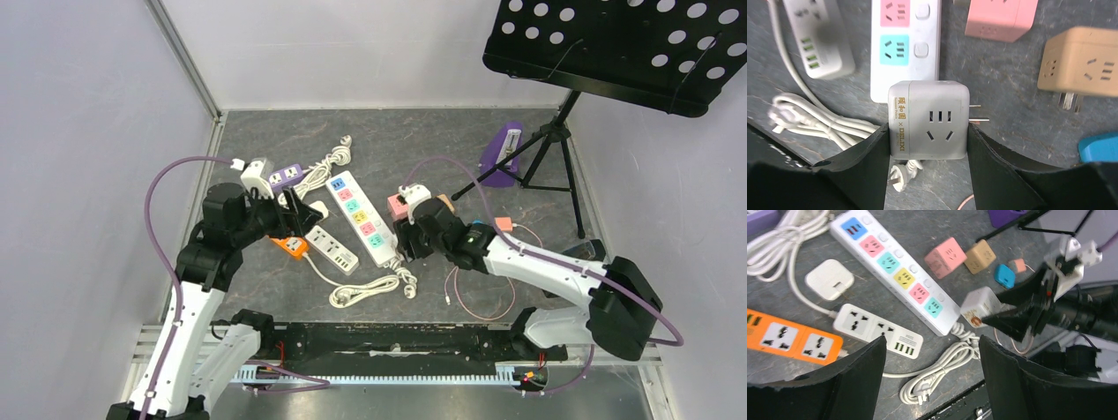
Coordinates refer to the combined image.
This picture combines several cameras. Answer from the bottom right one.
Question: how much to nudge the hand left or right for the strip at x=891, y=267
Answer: Left: 3.2 inches.

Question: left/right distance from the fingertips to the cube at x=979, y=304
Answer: Right: 3.3 inches.

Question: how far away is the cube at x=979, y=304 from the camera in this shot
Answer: 13.7 inches.

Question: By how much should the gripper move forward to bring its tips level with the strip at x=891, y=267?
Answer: 8.8 inches.

